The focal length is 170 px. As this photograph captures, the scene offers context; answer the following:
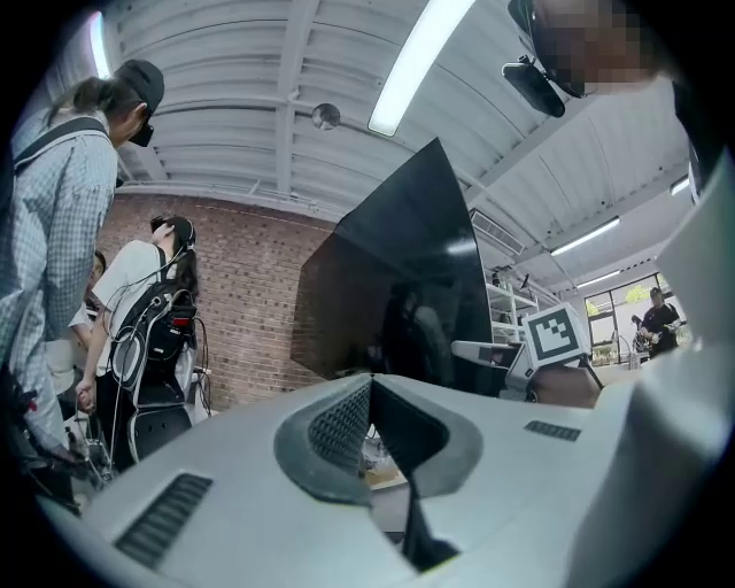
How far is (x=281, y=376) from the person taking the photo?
1340 millimetres

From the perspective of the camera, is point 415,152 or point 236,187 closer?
point 415,152

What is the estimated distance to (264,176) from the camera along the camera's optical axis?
1658mm

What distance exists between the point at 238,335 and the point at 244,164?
1.907 m

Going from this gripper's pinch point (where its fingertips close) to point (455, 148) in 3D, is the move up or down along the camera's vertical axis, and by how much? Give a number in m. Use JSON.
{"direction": "up", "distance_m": 1.404}

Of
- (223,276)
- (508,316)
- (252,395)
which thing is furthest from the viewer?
(508,316)

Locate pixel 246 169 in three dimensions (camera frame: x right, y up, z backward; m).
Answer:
(-1.485, 1.458, -1.533)

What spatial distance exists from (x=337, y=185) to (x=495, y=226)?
203.9cm

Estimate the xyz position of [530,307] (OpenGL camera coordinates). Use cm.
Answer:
(261.5, -25.3, -226.8)

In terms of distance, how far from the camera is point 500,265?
252.6cm

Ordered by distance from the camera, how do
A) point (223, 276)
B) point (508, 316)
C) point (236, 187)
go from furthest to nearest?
point (508, 316) > point (236, 187) > point (223, 276)

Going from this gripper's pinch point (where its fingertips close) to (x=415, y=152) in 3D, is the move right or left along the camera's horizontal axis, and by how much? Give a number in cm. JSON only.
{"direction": "right", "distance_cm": 41.1}

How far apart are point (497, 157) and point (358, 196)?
161.2 centimetres

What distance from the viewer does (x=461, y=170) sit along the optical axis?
1.299 meters

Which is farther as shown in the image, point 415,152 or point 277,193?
point 277,193

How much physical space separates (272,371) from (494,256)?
10.459 ft

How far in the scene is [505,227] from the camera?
2.095 m

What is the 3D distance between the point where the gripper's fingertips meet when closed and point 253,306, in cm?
168.7

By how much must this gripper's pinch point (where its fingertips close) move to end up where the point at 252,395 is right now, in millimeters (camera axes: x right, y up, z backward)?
(-1044, -849, -1086)

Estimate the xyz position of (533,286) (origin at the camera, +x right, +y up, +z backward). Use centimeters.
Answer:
(352.6, 11.8, -296.3)

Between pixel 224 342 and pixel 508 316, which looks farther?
pixel 508 316

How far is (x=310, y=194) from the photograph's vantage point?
1.970 meters

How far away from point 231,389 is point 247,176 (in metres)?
2.346

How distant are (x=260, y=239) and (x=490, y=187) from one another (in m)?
2.446

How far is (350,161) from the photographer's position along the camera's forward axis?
60.43 inches

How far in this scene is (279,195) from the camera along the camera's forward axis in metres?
1.695

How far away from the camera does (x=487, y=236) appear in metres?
2.039
